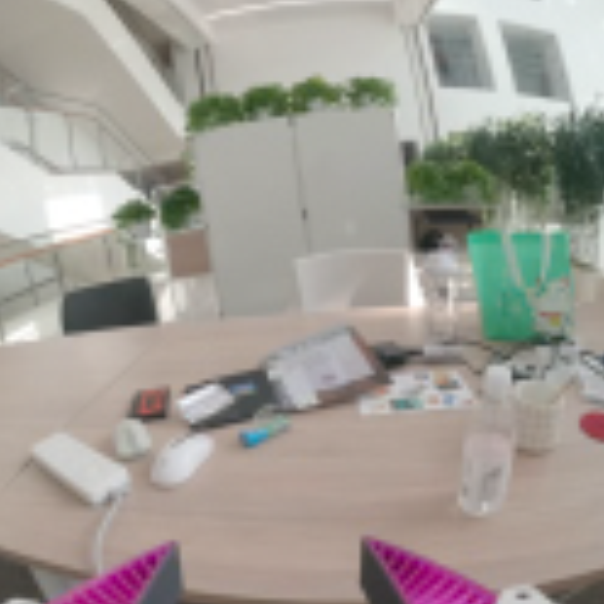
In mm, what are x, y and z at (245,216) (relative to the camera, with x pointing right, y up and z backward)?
(-411, 657, -3175)

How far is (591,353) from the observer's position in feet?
2.613

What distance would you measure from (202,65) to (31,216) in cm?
600.6

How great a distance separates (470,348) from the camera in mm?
892

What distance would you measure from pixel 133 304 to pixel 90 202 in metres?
3.880

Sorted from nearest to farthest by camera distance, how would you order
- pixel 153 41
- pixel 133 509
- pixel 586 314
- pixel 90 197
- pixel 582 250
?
pixel 133 509 → pixel 586 314 → pixel 582 250 → pixel 90 197 → pixel 153 41

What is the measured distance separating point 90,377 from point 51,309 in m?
3.738

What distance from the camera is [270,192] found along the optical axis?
3.126 m

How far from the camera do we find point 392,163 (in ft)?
9.933

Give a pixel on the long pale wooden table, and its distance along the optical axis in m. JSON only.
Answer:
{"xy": [17, 513], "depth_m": 0.464}

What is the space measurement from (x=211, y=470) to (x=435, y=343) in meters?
0.563

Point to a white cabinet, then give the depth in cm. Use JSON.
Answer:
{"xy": [294, 192], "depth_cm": 312.1}

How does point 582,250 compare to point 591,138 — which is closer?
point 591,138

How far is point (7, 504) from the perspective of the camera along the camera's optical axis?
1.591 ft

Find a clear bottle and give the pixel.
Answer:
(484, 470)

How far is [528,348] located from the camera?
0.841 m

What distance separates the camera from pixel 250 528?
0.442 metres

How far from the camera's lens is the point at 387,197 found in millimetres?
3093

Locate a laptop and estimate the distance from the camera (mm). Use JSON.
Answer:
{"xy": [319, 372], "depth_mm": 805}

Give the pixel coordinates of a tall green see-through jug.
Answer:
(518, 289)

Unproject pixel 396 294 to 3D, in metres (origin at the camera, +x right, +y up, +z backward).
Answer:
(0.306, 0.030, -1.354)
